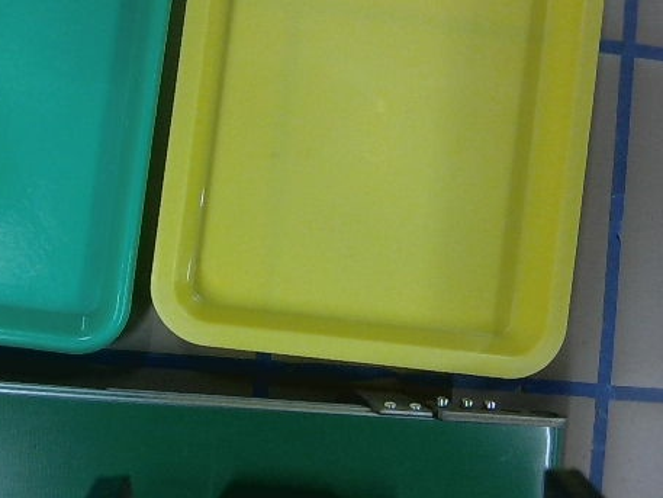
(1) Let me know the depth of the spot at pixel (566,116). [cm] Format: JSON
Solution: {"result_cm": 44.8}
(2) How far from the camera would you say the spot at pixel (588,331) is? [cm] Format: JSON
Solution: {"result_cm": 47.7}
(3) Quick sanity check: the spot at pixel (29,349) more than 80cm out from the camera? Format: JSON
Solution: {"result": false}
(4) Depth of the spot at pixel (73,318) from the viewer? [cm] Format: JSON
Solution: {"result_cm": 40.6}
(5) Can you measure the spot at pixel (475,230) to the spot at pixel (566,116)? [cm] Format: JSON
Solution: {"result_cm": 9.3}
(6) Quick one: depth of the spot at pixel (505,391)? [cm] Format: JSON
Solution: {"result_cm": 46.6}
